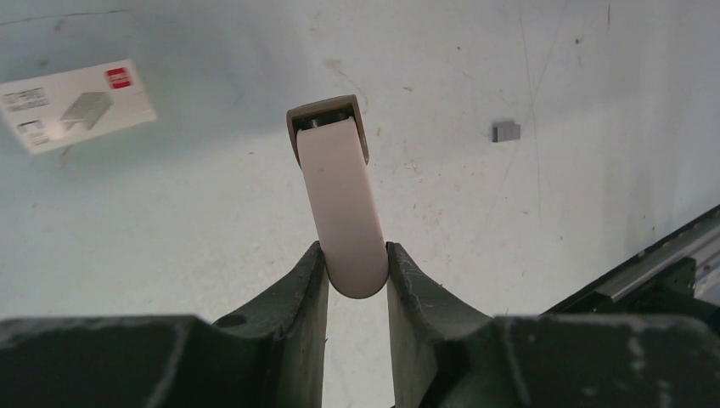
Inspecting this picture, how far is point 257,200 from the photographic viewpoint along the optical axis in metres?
0.222

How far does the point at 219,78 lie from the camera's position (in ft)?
0.659

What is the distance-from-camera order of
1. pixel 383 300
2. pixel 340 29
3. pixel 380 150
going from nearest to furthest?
1. pixel 340 29
2. pixel 380 150
3. pixel 383 300

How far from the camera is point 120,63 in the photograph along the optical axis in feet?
0.542

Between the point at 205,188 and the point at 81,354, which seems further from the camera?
the point at 205,188

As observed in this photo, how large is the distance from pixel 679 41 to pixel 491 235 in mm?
318

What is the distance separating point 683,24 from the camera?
38.9cm

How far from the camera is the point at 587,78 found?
33.7 cm

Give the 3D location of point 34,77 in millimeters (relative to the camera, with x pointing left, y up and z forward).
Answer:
(138, 54, 152)

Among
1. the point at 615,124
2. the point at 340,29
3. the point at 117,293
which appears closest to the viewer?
the point at 117,293

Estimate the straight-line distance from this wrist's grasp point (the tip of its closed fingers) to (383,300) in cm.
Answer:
14.1

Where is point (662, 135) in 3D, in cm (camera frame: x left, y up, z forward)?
(-34.1, 7.9, 41.0)

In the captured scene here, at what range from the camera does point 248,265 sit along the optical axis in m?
0.227

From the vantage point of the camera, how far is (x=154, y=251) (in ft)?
0.662

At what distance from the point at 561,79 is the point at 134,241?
35.1 centimetres

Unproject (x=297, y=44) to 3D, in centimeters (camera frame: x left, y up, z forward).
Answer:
(3.8, 9.6, 21.6)

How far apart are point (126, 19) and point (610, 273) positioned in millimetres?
501

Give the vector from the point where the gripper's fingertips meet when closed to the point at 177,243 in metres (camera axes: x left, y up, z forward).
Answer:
(0.104, -0.004, 0.057)

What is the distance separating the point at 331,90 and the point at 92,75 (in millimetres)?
124

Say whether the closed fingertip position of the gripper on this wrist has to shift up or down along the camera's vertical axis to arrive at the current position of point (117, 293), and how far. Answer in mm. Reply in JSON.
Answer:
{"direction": "down", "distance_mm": 30}

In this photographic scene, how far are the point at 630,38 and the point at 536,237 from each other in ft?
0.713

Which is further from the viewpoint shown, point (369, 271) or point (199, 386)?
point (369, 271)

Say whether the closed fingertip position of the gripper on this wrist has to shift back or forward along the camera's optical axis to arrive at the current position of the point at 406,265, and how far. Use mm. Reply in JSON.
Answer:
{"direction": "back", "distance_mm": 38}

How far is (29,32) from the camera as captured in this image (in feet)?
0.536

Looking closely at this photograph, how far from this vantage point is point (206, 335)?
38mm

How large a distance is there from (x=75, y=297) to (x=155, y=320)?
0.676 feet

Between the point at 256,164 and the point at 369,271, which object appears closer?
the point at 369,271
